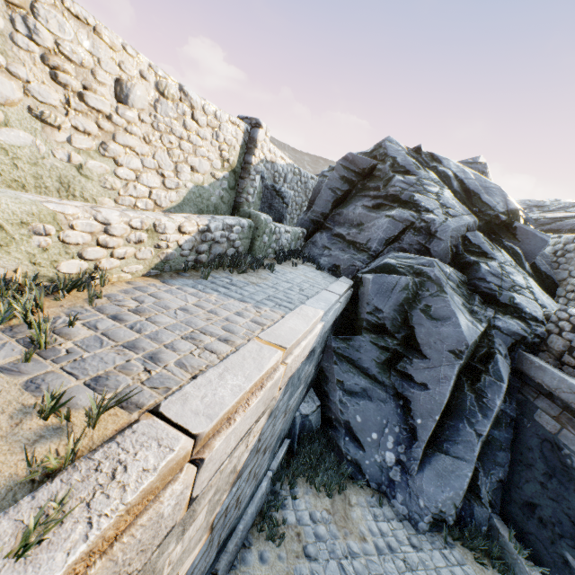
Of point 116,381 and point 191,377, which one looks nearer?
point 116,381

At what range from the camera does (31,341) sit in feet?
7.22

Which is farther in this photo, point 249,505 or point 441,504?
point 441,504

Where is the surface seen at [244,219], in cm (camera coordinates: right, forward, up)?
(-96, 646, 152)

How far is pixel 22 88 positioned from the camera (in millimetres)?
2957

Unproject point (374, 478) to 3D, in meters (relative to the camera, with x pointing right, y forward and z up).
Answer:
(1.77, 5.86, -3.89)

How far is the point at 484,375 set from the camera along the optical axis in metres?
6.01

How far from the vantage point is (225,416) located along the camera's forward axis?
2037 millimetres

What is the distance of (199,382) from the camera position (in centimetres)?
217

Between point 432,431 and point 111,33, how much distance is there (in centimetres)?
821

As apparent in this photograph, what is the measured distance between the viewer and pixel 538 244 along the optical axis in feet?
25.6

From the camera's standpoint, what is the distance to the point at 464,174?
9172 mm

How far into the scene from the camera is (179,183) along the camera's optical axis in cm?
535

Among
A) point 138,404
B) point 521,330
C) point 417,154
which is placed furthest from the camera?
point 417,154

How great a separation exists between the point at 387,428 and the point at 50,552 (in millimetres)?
6136

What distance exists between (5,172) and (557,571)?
9381 millimetres

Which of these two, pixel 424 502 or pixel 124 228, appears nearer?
pixel 124 228

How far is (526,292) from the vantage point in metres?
6.85

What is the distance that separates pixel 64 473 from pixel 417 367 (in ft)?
20.4

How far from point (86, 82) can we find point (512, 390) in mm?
9069

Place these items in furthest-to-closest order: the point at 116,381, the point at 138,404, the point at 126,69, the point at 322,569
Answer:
the point at 322,569 → the point at 126,69 → the point at 116,381 → the point at 138,404

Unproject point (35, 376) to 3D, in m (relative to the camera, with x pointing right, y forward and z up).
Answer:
(-1.71, 1.96, -0.61)

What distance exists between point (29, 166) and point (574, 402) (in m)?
8.82
